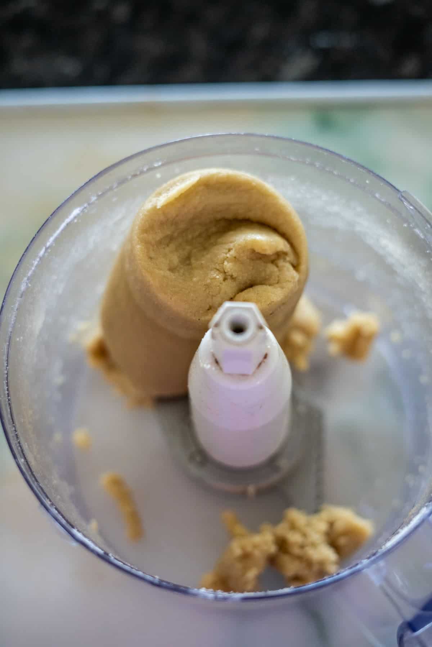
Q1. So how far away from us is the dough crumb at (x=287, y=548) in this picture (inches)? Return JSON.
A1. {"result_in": 16.9}

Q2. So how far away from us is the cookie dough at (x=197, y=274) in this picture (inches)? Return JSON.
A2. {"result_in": 15.4}

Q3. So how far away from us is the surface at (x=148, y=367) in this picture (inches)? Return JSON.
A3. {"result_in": 17.1}

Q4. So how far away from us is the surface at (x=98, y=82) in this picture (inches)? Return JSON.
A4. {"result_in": 21.9}

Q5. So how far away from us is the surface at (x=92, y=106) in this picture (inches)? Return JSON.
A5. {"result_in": 20.7}

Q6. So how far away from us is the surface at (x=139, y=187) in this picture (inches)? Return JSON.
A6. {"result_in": 17.0}

